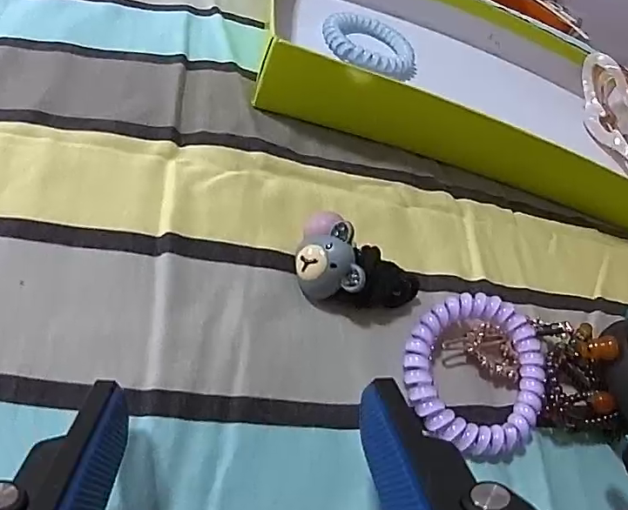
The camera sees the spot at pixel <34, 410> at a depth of 11.9 centimeters.
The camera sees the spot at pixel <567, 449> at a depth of 17.1 centimeters.
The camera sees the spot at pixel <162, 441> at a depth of 12.8 centimeters.
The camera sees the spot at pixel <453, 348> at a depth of 18.0 centimeters.
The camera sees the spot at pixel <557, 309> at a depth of 21.3 centimeters.
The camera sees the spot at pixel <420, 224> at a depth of 21.2 centimeters.
